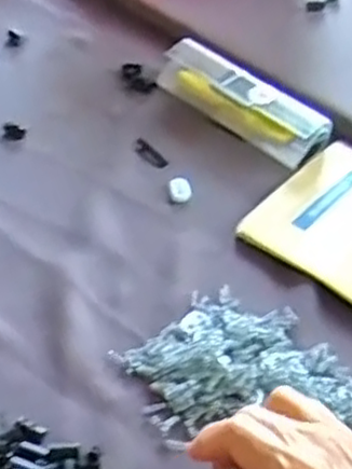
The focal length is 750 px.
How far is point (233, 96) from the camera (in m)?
0.61
